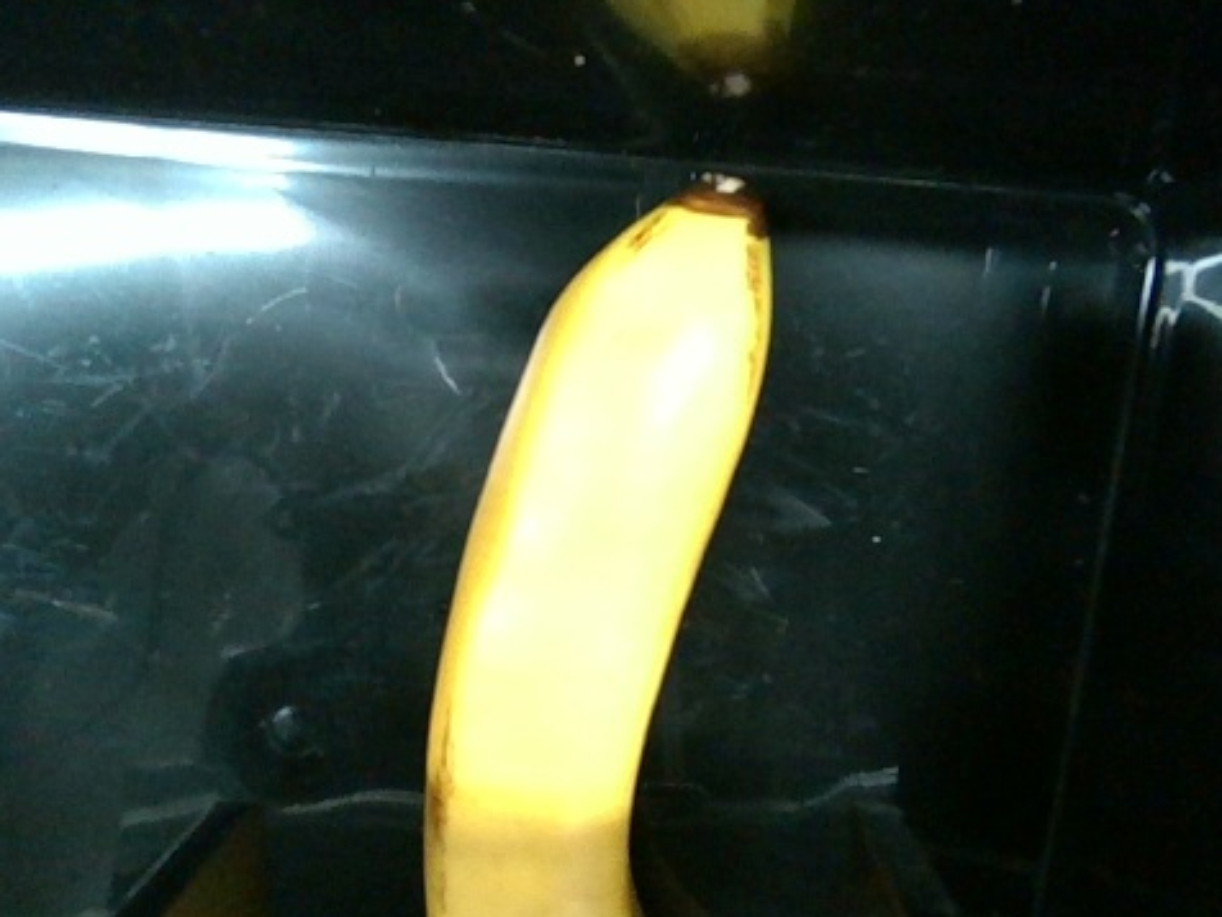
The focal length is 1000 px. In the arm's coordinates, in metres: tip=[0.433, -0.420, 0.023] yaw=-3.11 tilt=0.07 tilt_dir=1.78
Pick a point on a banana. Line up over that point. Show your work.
Banana: at (586, 633)
Spot straight below the gripper: (556, 865)
Gap right in the image ≈ 0.006 m
Gap up in the image ≈ 0.043 m
Image right, in the arm's axes = (cos(yaw), sin(yaw)) = (cos(-3.11), sin(-3.11)) = (-1.000, -0.032)
Image up, in the arm's axes = (-sin(yaw), cos(yaw)) = (0.032, -1.000)
Move = gap right · image right + gap up · image up = 0.006 · (-1.000, -0.032) + 0.043 · (0.032, -1.000) = (-0.005, -0.043) m
Target = tip + move = (0.433, -0.420) + (-0.005, -0.043) = (0.428, -0.463) m
Length of the move = √((-0.005)² + (-0.043)²) = 0.043 m
Lined up before the move (within 0.02 m)? 0.043 ≥ 0.02, so no
